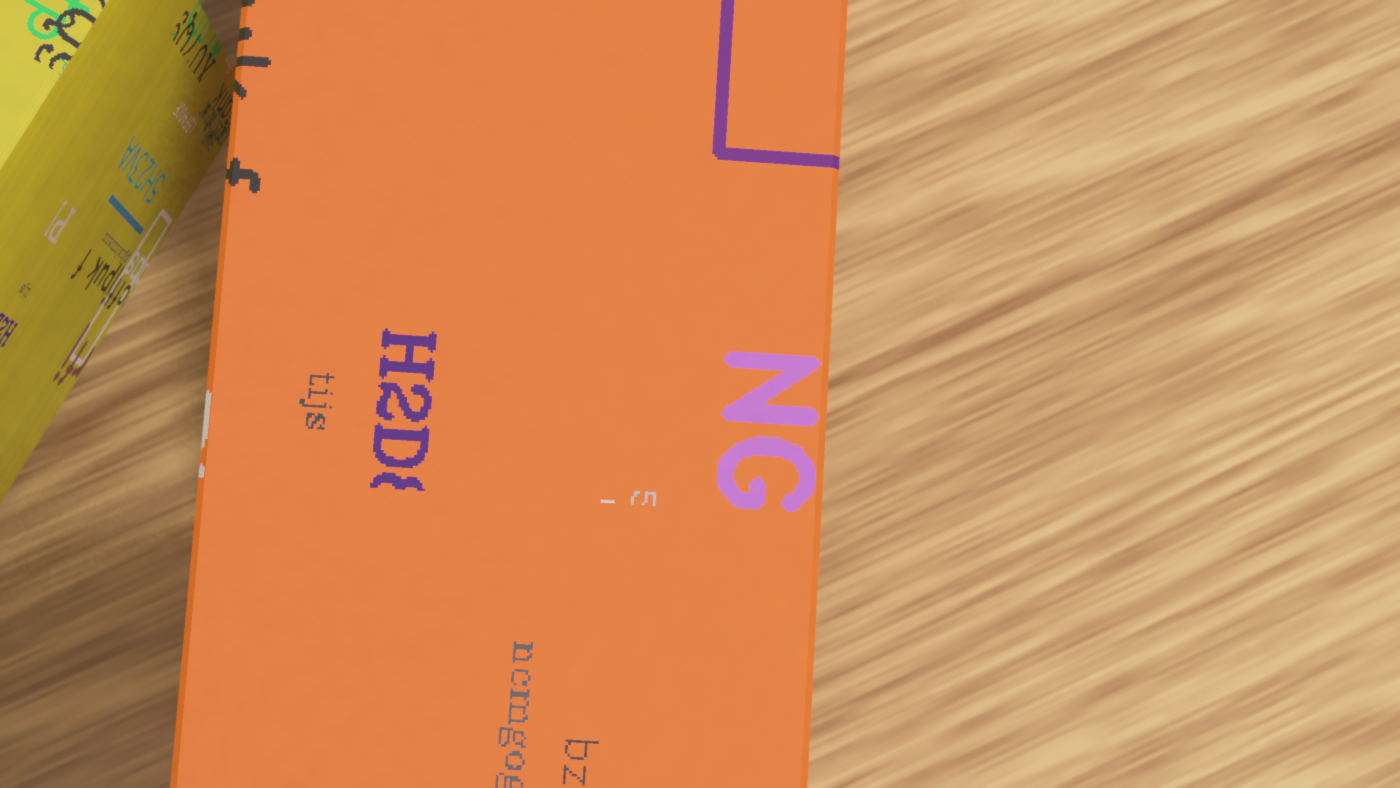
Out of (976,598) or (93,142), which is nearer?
(93,142)

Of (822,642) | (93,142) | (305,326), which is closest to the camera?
(305,326)

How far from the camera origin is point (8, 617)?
313mm

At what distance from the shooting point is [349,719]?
0.780 ft

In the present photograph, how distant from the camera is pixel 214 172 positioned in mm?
323

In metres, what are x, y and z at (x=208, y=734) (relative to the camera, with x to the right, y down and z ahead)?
(-0.052, 0.036, 0.237)

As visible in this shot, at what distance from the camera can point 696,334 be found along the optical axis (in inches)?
9.66

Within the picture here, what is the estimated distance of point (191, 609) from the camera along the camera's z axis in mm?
239

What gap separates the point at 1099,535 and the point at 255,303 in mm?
135

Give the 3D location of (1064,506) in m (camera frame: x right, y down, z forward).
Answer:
(0.052, 0.016, 0.323)

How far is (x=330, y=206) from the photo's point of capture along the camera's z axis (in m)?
0.245

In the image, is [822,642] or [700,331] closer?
[700,331]

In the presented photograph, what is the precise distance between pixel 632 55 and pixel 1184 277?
0.371 feet

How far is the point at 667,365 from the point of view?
0.245m

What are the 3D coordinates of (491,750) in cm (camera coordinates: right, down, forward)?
(-2.2, 3.8, 23.8)

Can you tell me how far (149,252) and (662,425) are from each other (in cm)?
10.6

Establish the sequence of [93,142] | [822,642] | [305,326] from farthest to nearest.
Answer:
[822,642], [93,142], [305,326]

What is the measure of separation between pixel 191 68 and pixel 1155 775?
0.538ft

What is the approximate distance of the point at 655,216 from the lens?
247mm

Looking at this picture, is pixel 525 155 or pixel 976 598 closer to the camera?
pixel 525 155

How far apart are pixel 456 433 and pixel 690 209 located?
0.035 meters

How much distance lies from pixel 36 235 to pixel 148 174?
0.100 ft

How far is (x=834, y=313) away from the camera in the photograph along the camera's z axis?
32.5 cm
